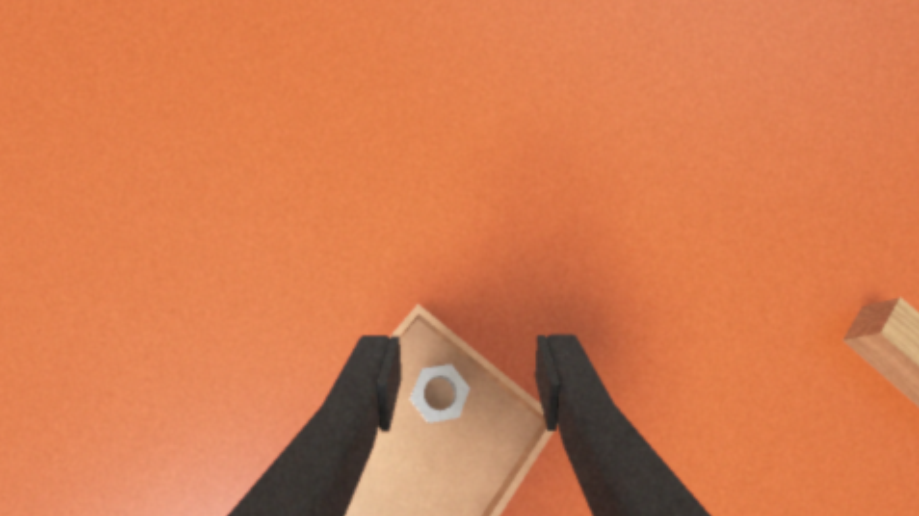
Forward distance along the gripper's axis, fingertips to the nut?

Approx. 92 mm.

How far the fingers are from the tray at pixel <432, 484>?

My estimate: 137 mm.

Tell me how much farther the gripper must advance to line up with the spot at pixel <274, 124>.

187 mm ahead.

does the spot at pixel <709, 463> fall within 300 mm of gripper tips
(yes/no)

yes

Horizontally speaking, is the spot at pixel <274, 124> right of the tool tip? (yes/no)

no

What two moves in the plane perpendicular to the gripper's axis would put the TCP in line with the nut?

Needs 5 mm to the left and 72 mm down to point at the nut.

